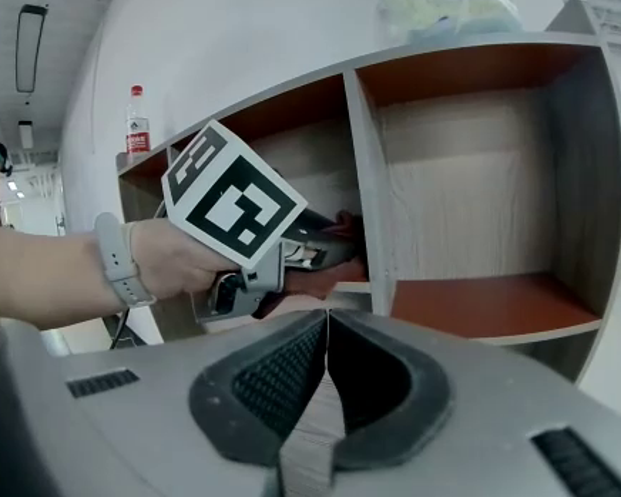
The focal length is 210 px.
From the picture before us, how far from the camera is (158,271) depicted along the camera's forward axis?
0.154 metres

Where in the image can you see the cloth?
(346,225)

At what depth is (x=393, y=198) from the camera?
29.3 centimetres

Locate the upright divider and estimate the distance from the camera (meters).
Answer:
(363,177), 0.178 meters

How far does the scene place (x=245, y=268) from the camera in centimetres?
15.3

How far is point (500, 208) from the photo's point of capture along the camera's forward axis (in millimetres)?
227

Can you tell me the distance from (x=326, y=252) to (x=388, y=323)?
12.1cm

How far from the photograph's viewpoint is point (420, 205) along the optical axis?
27.9cm

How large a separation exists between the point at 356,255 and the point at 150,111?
76.7 cm

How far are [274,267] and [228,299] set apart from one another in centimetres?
6.2

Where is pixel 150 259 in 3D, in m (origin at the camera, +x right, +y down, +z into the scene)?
(-0.123, 0.013, 0.149)

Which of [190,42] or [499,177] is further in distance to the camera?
[190,42]

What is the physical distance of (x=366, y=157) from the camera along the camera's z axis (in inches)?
6.73

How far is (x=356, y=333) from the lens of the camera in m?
0.090

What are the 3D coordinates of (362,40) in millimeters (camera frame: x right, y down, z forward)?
(77, -313, 228)

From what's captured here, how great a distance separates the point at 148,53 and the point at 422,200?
963 millimetres

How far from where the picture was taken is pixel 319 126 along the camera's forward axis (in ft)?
1.014

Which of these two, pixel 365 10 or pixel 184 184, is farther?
pixel 365 10
